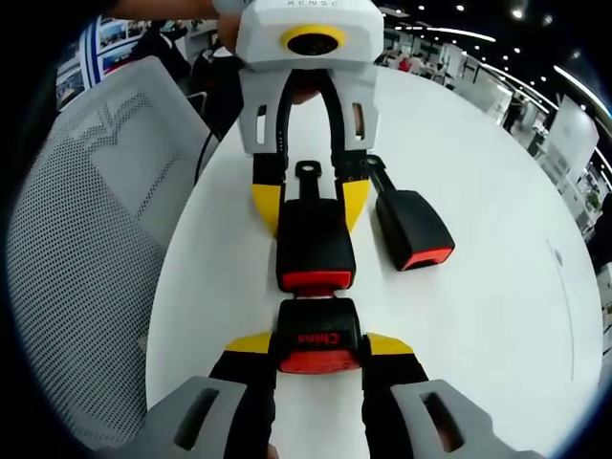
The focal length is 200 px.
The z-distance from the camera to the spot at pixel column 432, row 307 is 14.1 centimetres.
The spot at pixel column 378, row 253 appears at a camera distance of 16.9 centimetres.
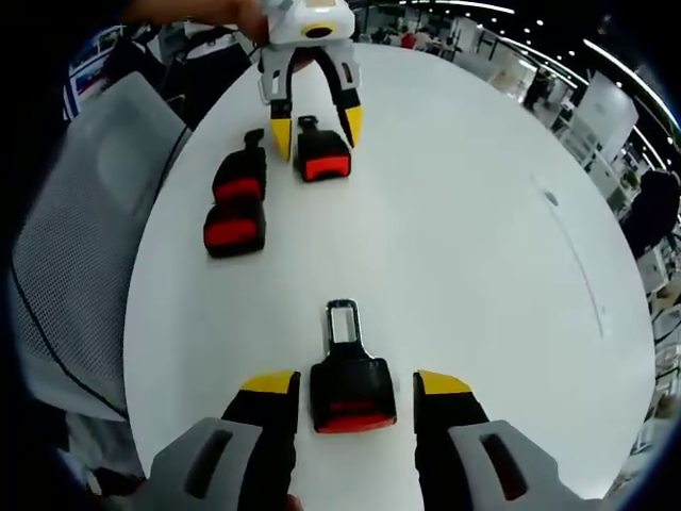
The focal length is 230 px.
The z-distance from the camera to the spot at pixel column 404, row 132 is 29.2 centimetres.
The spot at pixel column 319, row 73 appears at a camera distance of 43.7 centimetres.
